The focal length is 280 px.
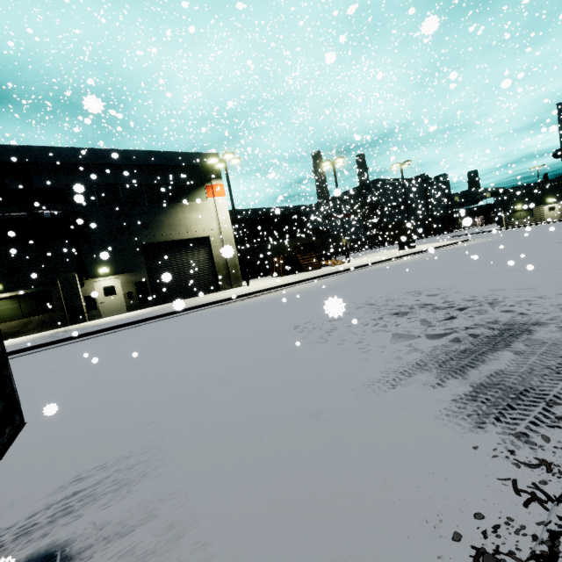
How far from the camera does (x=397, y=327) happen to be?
6359 mm

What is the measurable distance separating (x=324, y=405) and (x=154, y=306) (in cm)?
1909

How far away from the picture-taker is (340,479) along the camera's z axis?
2.52 metres

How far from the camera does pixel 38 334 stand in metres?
15.6

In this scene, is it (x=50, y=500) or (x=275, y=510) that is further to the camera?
(x=50, y=500)

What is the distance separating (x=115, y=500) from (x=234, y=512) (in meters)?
1.29

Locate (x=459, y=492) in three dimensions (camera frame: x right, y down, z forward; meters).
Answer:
(1.39, 1.65, 2.19)

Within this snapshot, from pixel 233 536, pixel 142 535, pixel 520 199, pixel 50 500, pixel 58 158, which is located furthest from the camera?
pixel 520 199

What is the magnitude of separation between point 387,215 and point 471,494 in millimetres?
72962

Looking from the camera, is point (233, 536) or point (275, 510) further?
point (275, 510)

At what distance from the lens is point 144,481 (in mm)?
2930

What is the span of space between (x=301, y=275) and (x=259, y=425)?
19812 millimetres

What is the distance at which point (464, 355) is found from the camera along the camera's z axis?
446cm

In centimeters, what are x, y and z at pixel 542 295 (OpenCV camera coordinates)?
(634, 35, 682)

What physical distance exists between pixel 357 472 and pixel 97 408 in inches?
183

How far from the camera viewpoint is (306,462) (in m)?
2.80

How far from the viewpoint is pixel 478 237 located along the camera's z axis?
35312mm

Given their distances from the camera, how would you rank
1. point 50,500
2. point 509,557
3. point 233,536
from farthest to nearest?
point 50,500, point 233,536, point 509,557

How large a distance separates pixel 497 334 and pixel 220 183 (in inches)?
854

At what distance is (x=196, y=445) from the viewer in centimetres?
338

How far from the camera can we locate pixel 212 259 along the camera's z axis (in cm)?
2259

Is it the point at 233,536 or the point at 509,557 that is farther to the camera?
the point at 233,536

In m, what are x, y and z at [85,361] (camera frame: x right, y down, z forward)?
(-5.95, 2.45, 8.56)
